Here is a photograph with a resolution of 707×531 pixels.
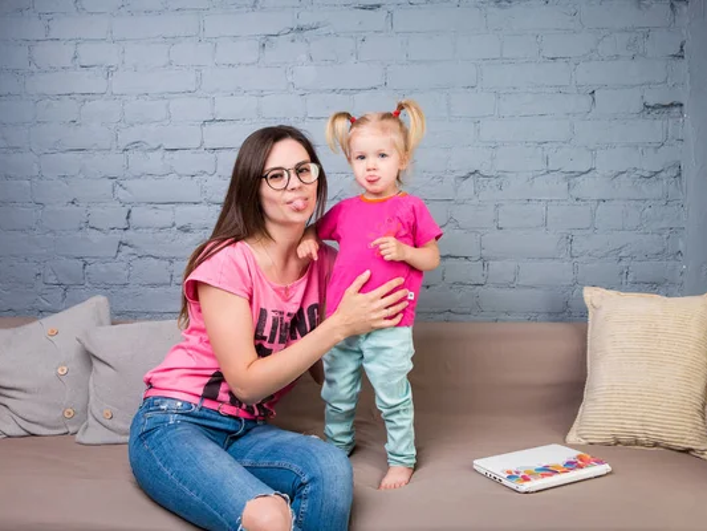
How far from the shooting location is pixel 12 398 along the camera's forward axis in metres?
2.31

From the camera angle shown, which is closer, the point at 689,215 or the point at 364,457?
the point at 364,457

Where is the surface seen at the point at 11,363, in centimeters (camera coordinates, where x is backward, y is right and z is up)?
(-231, -105, -30)

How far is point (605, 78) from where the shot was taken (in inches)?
98.9

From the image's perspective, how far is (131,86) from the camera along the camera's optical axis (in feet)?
8.65

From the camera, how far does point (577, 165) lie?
255cm

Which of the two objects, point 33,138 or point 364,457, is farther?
point 33,138

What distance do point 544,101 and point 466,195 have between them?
410mm

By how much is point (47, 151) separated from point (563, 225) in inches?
72.5

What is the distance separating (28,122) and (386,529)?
1.93 m

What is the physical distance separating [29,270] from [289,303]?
4.18 ft

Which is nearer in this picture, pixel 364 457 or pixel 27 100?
pixel 364 457

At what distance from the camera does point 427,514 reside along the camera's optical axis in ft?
5.63

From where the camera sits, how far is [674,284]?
8.43 feet

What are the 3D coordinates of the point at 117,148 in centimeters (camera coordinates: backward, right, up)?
(-266, -84, 42)

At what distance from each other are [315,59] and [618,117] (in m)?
1.05

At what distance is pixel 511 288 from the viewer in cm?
261

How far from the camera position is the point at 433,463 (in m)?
2.05

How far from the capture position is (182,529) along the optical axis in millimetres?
1690

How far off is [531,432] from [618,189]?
891 millimetres

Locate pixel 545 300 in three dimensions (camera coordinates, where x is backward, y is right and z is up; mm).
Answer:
(-2607, 671, -123)
